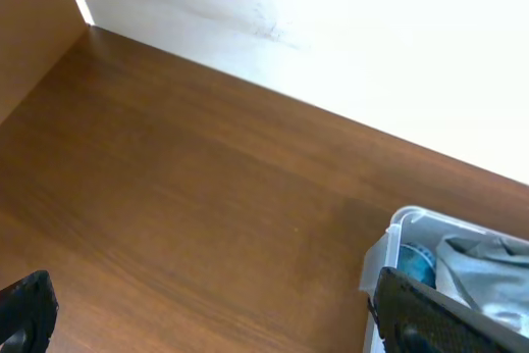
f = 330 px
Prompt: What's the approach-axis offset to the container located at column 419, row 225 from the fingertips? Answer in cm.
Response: roughly 25.7 centimetres

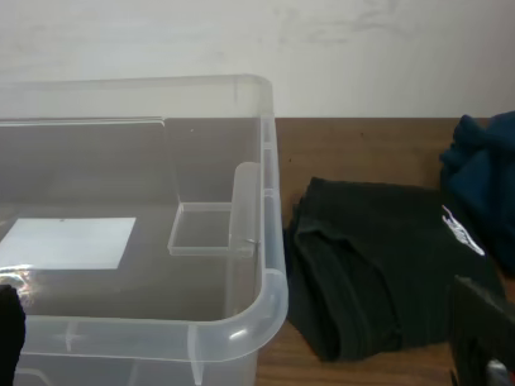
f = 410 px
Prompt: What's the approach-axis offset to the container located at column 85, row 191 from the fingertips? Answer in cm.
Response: roughly 30.5 centimetres

